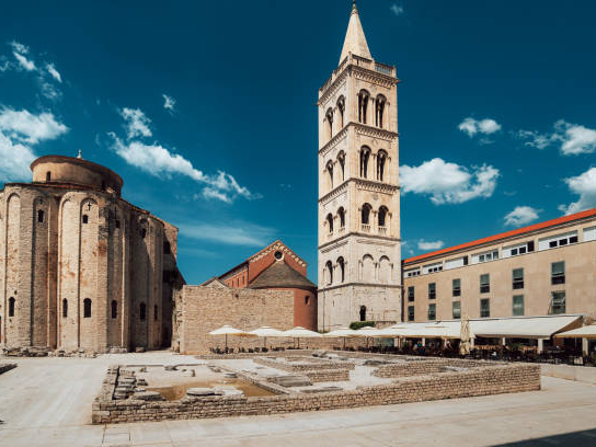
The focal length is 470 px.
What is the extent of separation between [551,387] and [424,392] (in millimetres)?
6909

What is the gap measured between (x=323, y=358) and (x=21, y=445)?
20106 millimetres

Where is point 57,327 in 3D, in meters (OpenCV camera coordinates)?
(-21.62, 9.31, 41.50)

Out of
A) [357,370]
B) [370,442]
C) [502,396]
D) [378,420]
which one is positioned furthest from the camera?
[357,370]

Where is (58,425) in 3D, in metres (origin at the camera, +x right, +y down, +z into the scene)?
(-6.12, 5.17, 11.81)

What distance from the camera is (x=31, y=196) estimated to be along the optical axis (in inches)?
1657

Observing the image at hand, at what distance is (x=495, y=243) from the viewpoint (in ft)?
148

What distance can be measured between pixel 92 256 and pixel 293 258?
26.6 metres

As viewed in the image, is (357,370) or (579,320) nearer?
(357,370)

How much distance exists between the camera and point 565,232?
37953mm

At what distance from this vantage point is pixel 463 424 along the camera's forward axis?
40.6 ft

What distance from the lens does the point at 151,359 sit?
33697mm

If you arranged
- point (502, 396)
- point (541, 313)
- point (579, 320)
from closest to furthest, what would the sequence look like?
point (502, 396) < point (579, 320) < point (541, 313)

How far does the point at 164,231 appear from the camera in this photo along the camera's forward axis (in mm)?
59242

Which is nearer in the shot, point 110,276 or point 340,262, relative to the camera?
point 110,276

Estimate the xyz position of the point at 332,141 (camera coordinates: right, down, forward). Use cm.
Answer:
(407, -965, 5530)

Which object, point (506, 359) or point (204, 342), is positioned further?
point (204, 342)

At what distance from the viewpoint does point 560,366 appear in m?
21.8

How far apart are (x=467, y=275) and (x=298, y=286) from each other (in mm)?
17669

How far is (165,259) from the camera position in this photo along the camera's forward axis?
58562 millimetres

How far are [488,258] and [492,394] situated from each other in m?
31.3

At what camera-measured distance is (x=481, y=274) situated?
4455 centimetres

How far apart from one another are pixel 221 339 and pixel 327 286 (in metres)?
16.6
